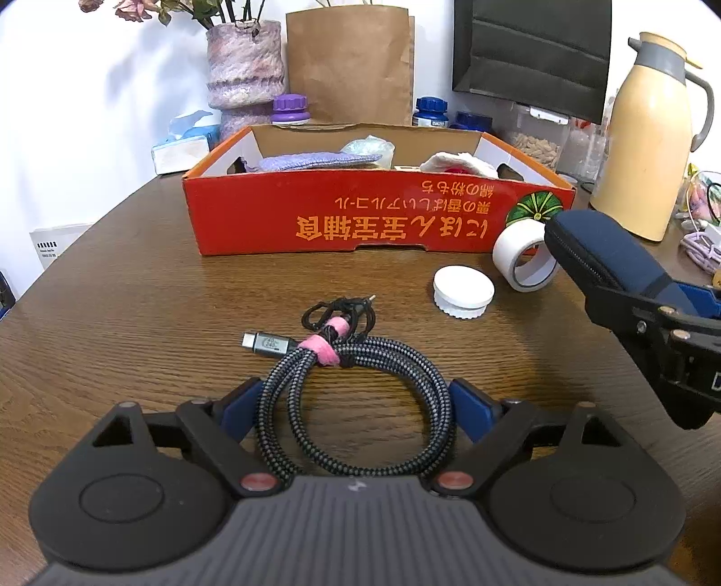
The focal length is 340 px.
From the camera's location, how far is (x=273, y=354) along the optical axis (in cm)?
17.6

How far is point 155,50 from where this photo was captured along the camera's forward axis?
1.473ft

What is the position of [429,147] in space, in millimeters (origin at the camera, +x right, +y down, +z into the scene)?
(98, -211, 424)

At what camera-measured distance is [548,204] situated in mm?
246

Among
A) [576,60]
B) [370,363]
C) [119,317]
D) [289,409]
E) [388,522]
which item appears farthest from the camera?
[576,60]

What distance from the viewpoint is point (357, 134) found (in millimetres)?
410

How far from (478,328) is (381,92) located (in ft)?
1.43

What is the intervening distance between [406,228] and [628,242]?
0.539ft

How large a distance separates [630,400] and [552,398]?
0.207 feet

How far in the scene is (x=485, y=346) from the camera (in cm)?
19.2

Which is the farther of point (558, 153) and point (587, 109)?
point (558, 153)

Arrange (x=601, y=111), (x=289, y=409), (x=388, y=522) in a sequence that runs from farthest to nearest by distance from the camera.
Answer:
(x=601, y=111) → (x=289, y=409) → (x=388, y=522)

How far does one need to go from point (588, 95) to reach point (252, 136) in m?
0.54

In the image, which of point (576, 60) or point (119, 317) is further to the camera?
point (576, 60)

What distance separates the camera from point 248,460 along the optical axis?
0.07 metres

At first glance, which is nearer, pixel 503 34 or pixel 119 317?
pixel 119 317

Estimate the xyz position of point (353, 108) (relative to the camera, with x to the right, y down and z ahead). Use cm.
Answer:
(-0.9, -30.8, 47.9)

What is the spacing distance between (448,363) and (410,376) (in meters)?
0.04

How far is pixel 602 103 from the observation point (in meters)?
0.38

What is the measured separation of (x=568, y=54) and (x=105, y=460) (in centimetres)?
65.5

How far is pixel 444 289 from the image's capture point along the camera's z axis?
209 millimetres

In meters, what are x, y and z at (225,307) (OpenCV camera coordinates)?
(-0.089, 0.005, 0.214)

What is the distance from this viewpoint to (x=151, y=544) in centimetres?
3.5
